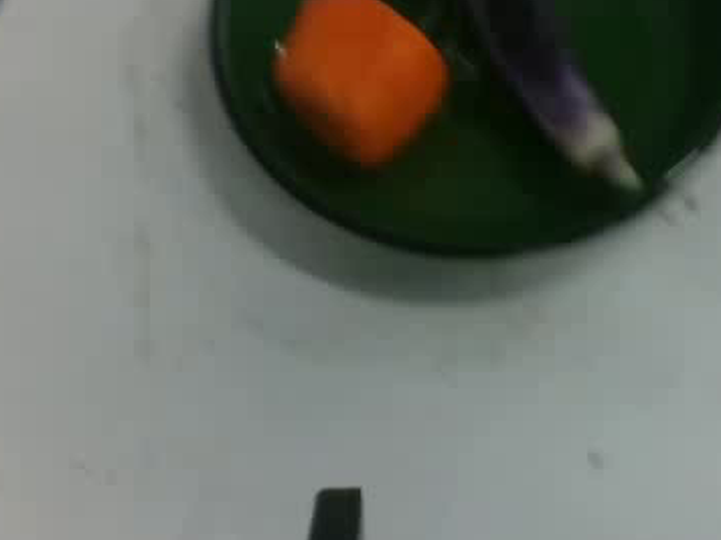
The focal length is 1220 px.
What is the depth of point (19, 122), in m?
0.530
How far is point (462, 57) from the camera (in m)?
0.529
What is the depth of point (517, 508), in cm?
45.0
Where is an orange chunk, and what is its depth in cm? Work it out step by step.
Location: (359, 75)
Opposite edges: (295, 19), (419, 129)
Span in the image = sqrt((419 - 295)^2 + (129 - 19)^2) = 166 px
True span: about 6.5 cm
Depth = focal length * true span / span in the image = 1220 * 6.5 / 166 = 47.8 cm
